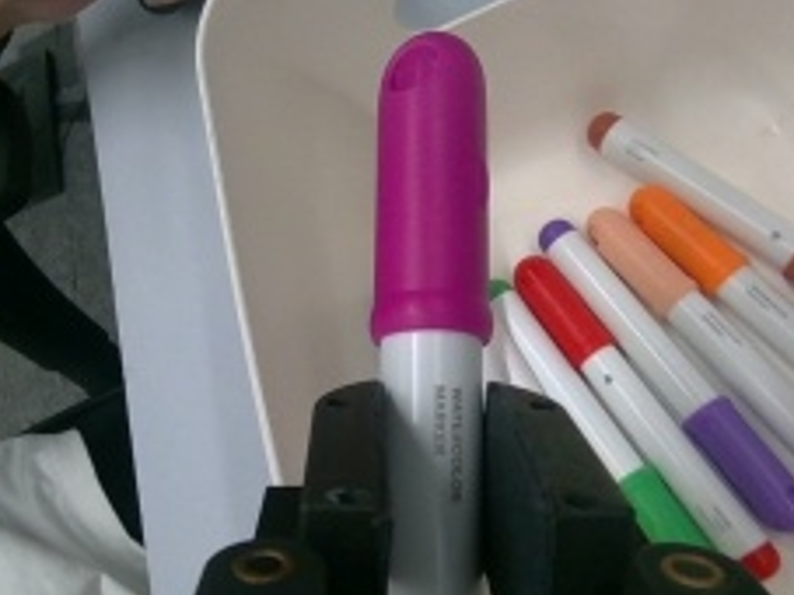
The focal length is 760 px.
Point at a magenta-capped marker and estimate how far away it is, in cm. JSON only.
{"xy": [431, 274], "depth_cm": 11.0}
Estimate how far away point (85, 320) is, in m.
0.578
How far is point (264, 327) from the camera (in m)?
0.171
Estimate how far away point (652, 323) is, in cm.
26.2
